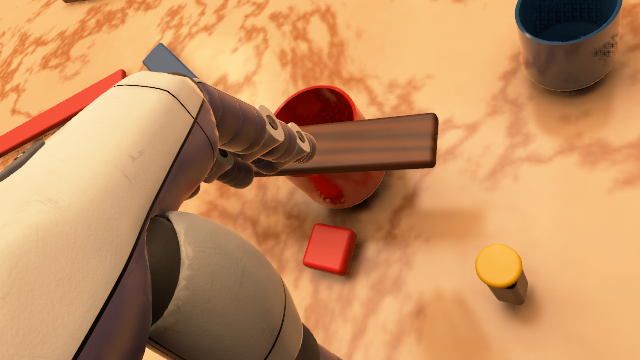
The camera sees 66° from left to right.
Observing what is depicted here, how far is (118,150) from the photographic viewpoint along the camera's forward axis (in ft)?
0.326

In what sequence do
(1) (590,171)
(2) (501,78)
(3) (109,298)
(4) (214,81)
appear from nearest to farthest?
(3) (109,298) < (1) (590,171) < (2) (501,78) < (4) (214,81)

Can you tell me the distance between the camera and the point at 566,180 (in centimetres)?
32.8

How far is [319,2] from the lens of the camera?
50.2 cm

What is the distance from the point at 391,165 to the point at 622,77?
181 millimetres

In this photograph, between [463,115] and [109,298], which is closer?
[109,298]

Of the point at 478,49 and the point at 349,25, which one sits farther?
the point at 349,25

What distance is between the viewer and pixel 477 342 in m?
0.313

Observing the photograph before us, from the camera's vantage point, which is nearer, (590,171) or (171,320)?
(171,320)

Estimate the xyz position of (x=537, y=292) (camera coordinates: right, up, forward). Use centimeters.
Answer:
(13.5, -7.0, 30.9)

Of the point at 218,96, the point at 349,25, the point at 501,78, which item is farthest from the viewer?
the point at 349,25

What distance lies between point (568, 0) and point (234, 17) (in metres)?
0.346

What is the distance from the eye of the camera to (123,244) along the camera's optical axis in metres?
0.085

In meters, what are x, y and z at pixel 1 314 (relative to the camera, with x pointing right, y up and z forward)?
(-0.043, -0.018, 0.067)

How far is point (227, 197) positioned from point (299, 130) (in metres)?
0.258

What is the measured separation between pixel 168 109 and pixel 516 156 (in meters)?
0.289

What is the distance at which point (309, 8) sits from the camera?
1.658 ft

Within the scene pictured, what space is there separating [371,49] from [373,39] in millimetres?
11

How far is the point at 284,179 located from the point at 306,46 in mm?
142

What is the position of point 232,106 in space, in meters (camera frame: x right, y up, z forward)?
(-0.027, 0.023, 0.156)

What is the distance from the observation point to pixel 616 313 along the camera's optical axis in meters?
0.286

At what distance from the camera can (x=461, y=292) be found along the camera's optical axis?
329mm

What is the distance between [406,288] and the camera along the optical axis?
0.346 meters
